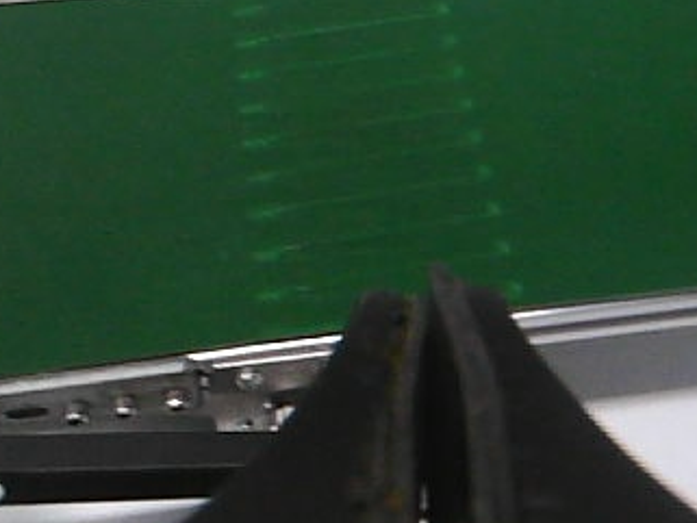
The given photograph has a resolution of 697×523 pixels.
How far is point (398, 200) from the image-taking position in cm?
34.6

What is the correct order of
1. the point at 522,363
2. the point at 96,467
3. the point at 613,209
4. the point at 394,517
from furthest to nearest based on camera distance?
the point at 613,209 > the point at 96,467 > the point at 522,363 > the point at 394,517

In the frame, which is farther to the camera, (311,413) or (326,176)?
(326,176)

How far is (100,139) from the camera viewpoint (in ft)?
1.185

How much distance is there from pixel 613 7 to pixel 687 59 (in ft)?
0.114

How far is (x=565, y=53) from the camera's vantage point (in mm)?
376

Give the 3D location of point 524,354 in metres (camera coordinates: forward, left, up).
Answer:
(0.102, -0.017, -0.009)

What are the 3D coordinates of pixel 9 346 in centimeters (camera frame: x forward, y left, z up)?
(32.3, 9.7, -2.3)

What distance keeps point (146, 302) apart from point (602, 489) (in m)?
0.264

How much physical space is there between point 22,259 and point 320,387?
261 mm

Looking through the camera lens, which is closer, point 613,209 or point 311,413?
point 311,413

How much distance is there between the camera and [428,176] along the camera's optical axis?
0.351 meters

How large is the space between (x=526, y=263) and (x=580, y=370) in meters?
0.050

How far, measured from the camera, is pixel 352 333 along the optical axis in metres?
0.109

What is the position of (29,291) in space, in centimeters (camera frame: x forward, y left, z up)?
(33.3, 9.5, -0.8)

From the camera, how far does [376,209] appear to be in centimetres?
34.5

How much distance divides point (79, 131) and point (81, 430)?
100 mm

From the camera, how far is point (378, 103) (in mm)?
367

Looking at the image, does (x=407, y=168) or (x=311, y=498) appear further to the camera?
(x=407, y=168)

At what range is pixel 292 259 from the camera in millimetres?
337

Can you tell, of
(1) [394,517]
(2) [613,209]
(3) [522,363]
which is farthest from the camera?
(2) [613,209]

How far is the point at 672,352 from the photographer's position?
35.6 centimetres

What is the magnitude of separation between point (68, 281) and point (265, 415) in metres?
0.073
